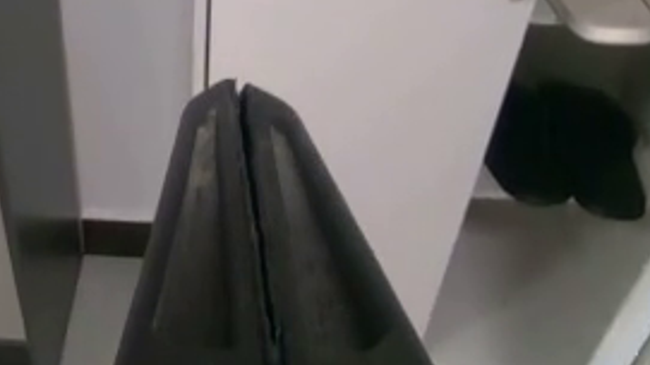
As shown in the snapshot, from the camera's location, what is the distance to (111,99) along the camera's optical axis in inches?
37.44

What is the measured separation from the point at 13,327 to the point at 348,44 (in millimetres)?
481

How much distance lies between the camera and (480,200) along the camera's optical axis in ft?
3.511

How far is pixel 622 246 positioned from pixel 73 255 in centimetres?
65.6

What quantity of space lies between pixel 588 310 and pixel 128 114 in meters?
0.582

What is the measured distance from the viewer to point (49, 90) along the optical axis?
82.2cm

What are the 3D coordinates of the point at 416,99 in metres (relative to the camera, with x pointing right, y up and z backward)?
(0.067, 0.066, -0.655)

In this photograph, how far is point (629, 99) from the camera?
92.7 centimetres

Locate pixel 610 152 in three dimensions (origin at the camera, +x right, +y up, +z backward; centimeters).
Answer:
(27.2, 3.1, -85.7)

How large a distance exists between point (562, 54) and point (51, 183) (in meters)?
0.583

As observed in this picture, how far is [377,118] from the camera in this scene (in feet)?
2.182

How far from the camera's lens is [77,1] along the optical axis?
85.7 centimetres

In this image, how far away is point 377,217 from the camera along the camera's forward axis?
73.9 centimetres

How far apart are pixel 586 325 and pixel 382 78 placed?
0.483 m

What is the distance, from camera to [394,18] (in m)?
0.600

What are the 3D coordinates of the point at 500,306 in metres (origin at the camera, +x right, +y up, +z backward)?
(0.191, -0.139, -0.979)

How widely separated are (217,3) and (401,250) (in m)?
0.313

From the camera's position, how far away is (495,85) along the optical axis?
2.135 feet
